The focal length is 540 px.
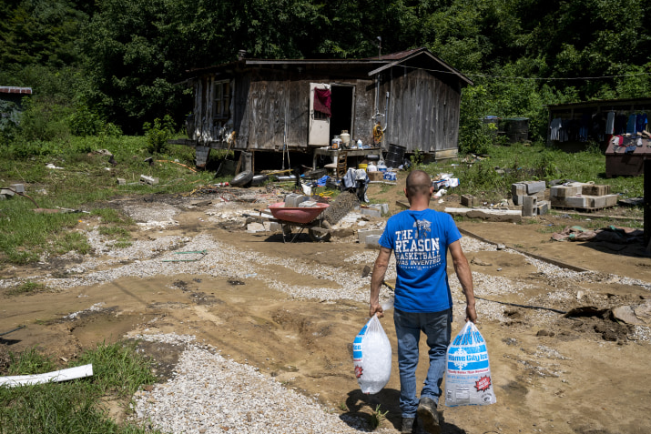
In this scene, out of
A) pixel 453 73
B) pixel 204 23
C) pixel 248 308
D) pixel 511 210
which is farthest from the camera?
pixel 204 23

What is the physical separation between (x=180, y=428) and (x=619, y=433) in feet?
10.6

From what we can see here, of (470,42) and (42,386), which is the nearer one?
(42,386)

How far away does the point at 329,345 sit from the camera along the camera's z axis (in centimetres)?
564

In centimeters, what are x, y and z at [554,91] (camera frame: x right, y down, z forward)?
(1350, -742, 3202)

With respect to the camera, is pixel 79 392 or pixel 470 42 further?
pixel 470 42

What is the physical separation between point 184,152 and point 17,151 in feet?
26.0

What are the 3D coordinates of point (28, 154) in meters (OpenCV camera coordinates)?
(-10.60, -2.24, 19.55)

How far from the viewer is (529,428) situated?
4.13 metres

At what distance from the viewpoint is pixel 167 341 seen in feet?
17.5

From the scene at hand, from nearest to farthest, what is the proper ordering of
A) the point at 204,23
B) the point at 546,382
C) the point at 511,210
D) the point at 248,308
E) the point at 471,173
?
the point at 546,382, the point at 248,308, the point at 511,210, the point at 471,173, the point at 204,23

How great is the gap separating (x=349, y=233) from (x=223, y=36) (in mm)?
18765

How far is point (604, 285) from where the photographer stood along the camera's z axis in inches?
302

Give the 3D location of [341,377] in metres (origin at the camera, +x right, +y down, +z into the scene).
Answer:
(0.15, 1.45, 4.91)

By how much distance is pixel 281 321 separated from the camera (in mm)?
6422

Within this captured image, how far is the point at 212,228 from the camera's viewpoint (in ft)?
41.8

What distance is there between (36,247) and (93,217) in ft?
8.90

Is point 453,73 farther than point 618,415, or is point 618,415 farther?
point 453,73

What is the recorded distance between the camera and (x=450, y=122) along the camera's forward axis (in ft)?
77.7

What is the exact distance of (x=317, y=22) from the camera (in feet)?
90.0

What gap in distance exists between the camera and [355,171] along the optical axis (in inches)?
606

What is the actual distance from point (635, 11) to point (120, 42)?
89.4 feet

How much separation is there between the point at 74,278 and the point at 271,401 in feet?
17.7
